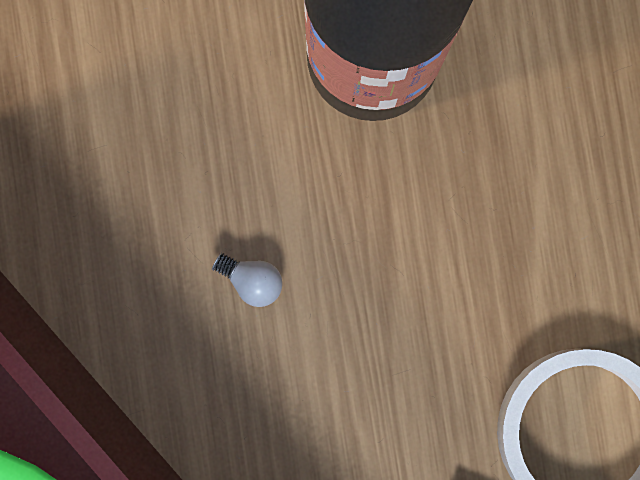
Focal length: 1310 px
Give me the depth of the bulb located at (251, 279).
Measured from the camera, the bulb located at (251, 279) is 0.716 m away.
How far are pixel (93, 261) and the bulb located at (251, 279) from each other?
Between pixel (93, 261) and the bulb located at (251, 279), the distance is 0.095 m.
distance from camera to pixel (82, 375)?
The picture puts pixel (82, 375) at a depth of 0.715 m.
